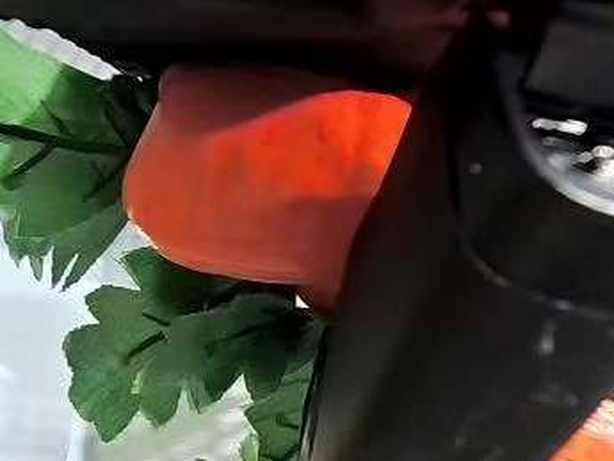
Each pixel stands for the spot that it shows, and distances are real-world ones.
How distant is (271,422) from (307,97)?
7.1 cm

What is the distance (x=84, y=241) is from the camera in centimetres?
11.1

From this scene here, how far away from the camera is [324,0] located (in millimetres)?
61

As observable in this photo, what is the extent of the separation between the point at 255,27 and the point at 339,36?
1.1 cm

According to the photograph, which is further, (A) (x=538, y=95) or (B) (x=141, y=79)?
(B) (x=141, y=79)

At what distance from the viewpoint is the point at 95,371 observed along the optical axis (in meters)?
0.117

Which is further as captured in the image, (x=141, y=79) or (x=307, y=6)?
(x=141, y=79)

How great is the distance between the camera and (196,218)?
0.261 ft

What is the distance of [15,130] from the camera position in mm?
102

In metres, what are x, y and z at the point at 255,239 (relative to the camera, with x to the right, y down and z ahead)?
(-0.008, 0.001, 0.080)

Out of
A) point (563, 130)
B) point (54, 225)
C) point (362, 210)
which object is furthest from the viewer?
point (54, 225)

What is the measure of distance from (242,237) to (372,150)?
0.075 ft

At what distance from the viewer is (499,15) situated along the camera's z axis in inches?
2.29

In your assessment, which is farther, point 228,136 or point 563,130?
point 228,136

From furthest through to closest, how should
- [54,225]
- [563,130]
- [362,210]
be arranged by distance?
[54,225]
[362,210]
[563,130]

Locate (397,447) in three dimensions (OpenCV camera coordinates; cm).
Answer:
(1.2, 2.9, 7.3)

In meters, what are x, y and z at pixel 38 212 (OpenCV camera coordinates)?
(-0.054, -0.003, 0.109)

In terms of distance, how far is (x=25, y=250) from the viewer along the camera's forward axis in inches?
4.54

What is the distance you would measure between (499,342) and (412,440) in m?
0.019

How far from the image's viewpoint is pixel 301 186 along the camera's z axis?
7.8 centimetres

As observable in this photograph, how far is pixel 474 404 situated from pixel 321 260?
29 mm

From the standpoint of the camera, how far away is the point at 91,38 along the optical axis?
0.074m

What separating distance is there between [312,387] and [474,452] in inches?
1.18
